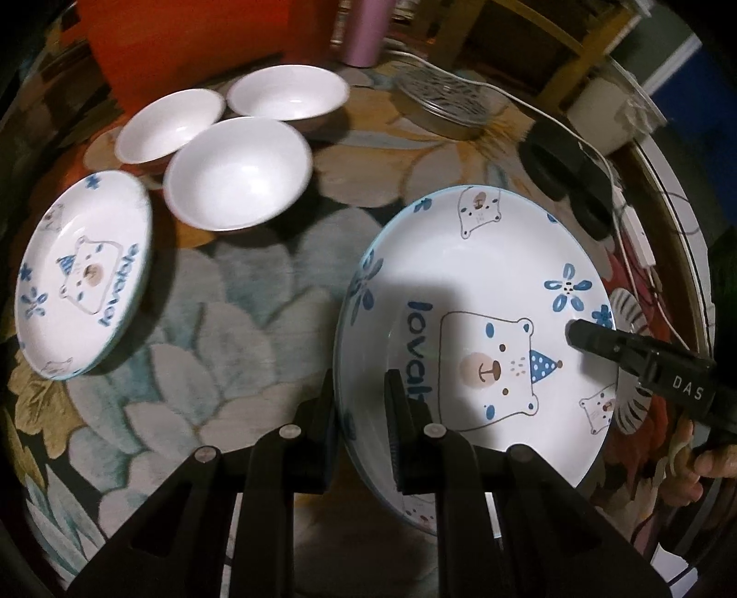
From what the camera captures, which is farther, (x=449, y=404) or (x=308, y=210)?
(x=308, y=210)

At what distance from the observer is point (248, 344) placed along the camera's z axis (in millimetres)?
186

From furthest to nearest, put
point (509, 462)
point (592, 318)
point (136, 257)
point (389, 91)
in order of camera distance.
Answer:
point (389, 91) > point (136, 257) > point (592, 318) > point (509, 462)

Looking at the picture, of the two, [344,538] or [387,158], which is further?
[387,158]

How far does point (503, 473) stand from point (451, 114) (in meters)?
0.336

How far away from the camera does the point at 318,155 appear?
243mm

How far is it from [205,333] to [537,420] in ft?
0.754

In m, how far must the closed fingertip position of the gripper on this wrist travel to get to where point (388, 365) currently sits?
0.013

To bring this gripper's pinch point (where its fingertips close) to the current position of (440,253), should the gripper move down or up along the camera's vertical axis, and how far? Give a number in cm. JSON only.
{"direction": "up", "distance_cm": 6.3}

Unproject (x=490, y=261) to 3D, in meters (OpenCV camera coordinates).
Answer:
(0.072, -0.027, 0.155)

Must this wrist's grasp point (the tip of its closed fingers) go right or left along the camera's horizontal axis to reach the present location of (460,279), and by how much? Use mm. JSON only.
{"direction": "right", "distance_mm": 51}

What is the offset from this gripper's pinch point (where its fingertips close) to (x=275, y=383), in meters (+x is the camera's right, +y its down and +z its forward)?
(-0.063, 0.018, 0.052)

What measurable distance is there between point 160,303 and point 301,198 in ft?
0.474

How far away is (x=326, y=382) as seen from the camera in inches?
4.06

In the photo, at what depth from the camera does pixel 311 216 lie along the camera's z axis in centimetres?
22.3

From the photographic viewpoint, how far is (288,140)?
184 mm

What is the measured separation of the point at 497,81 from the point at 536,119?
0.418 feet

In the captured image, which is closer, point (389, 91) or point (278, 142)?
point (278, 142)

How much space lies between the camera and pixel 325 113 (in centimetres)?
19.6

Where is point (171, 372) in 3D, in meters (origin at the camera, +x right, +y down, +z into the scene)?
(-0.142, 0.048, 0.165)

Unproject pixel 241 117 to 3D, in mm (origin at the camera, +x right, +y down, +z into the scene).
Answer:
(-101, -152, 175)

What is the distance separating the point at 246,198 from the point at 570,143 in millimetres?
452

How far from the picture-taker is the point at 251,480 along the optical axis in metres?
0.056

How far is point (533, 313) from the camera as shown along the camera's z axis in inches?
6.21

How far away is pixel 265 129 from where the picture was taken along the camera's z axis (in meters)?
0.183

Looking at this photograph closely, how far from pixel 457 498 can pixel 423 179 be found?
0.275 meters

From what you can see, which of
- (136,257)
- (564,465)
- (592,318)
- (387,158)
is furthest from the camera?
(387,158)
